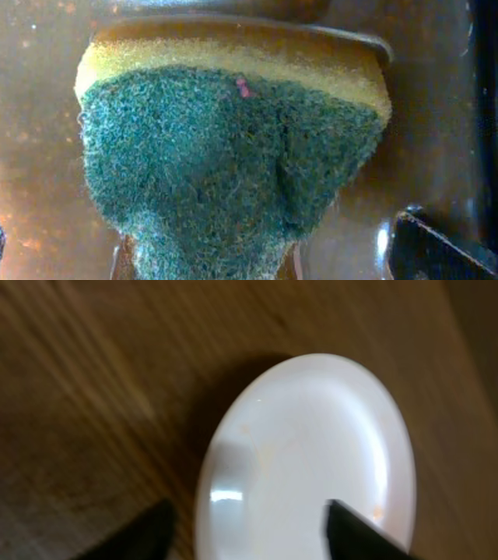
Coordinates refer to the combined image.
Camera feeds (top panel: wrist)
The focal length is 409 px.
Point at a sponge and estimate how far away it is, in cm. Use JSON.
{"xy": [233, 145], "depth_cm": 7.5}
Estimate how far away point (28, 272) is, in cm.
11.5
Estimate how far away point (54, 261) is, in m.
0.11
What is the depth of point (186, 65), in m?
0.07
